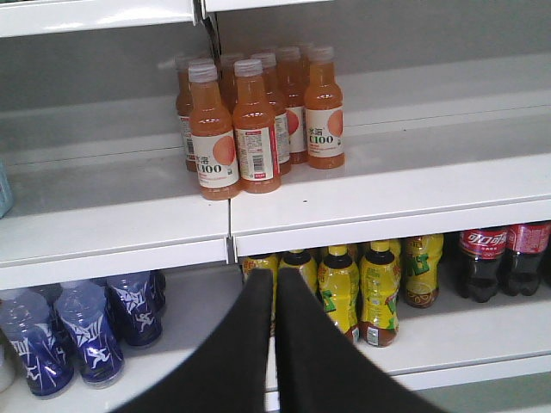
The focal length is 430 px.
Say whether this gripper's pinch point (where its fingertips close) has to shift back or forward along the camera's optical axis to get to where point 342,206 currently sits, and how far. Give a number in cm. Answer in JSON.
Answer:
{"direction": "forward", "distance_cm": 48.5}

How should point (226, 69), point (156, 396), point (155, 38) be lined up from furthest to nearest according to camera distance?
point (155, 38)
point (226, 69)
point (156, 396)

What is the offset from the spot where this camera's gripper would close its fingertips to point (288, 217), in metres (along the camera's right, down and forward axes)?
(0.021, 0.002, 0.468)

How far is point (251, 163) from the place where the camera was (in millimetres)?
644

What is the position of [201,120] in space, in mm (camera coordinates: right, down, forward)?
(-104, -105, 610)

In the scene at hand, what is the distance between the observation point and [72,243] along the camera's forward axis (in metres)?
0.574

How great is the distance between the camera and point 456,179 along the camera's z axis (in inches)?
25.68

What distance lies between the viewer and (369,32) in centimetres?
79.7

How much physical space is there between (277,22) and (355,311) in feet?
1.761

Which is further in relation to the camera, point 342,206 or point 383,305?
point 383,305

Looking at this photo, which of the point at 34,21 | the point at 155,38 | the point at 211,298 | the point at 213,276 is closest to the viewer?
the point at 34,21

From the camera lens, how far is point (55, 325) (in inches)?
27.52

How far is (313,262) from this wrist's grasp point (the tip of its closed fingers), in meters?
0.605

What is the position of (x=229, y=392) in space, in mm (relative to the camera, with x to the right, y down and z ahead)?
(-6, 29, 62)

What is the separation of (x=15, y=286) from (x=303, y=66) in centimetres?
52.7

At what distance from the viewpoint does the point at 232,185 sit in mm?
657

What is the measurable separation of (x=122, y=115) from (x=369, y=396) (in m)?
0.838

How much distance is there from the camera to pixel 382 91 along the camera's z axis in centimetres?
84.8

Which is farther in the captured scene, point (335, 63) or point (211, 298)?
point (211, 298)

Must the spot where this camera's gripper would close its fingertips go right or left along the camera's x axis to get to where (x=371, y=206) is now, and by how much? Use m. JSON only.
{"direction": "right", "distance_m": 0.137}

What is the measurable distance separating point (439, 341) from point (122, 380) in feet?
1.805

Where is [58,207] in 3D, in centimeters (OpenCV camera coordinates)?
(-34.2, 2.2, 68.1)

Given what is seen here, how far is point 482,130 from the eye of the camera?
32.89 inches

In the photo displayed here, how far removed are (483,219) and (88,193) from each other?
2.012 ft

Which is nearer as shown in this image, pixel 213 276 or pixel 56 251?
pixel 56 251

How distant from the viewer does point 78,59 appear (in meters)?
0.771

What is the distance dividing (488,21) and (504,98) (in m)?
0.163
